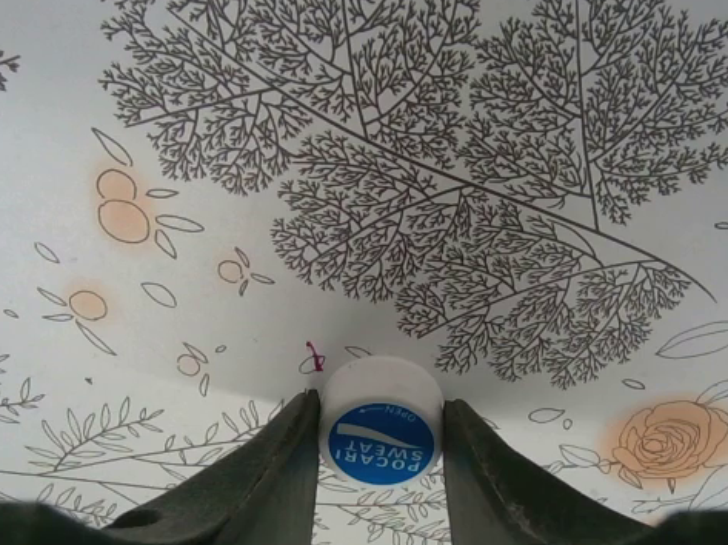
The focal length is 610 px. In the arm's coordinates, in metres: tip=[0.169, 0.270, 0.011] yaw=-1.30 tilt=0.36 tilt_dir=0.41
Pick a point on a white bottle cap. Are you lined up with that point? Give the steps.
White bottle cap: at (379, 421)
Going straight down, the gripper lands at: (380, 409)
Offset right in the picture ≈ 0.000 m
Offset up in the picture ≈ 0.005 m
Picture right, in the arm's axes = (cos(yaw), sin(yaw)) = (cos(-1.30), sin(-1.30)) = (0.267, -0.964)
Picture up, in the arm's axes = (-sin(yaw), cos(yaw)) = (0.964, 0.267)
Move = offset right · picture right + offset up · picture up = 0.000 · (0.267, -0.964) + 0.005 · (0.964, 0.267) = (0.005, 0.001) m
Goal = tip + move = (0.169, 0.270) + (0.005, 0.001) = (0.174, 0.271) m
Length of the move = √(0.005² + 0.001²) = 0.005 m
Lined up (within 0.02 m)? 0.005 < 0.02, so yes
